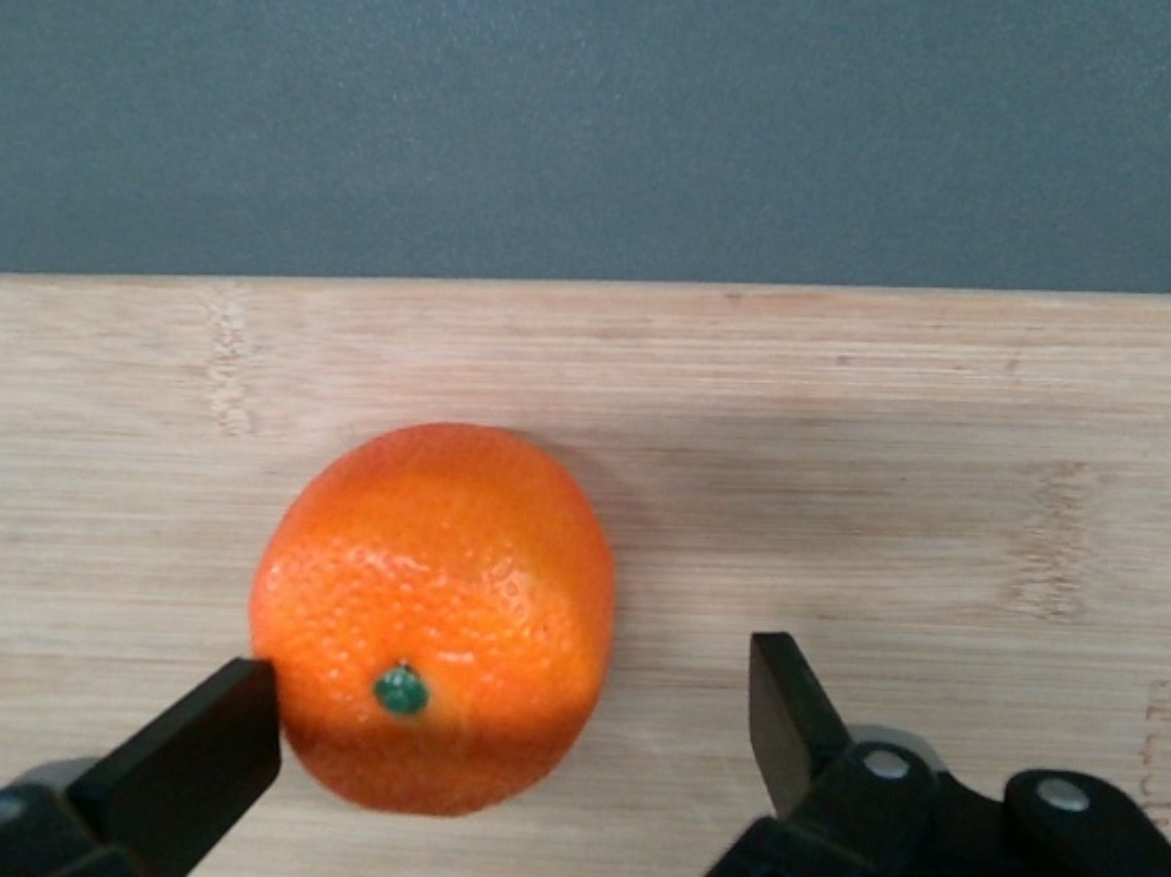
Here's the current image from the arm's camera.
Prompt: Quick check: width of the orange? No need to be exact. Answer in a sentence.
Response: Measured across, the orange comes to 0.06 m.

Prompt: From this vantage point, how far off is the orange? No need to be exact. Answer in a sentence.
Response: The picture puts the orange at a depth of 0.13 m.

